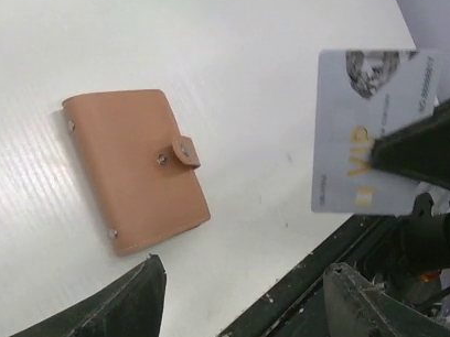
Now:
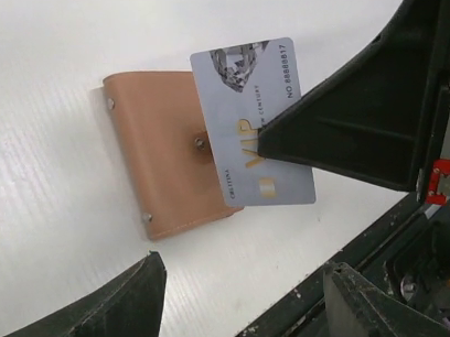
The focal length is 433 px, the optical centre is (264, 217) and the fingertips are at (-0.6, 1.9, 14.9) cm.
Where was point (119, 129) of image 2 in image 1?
[81, 149]
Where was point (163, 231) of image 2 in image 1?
[130, 246]
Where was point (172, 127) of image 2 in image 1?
[136, 144]
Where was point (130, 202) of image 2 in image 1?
[94, 220]
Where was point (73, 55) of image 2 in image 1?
[31, 80]
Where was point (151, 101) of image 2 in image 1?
[114, 121]
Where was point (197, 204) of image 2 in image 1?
[163, 218]
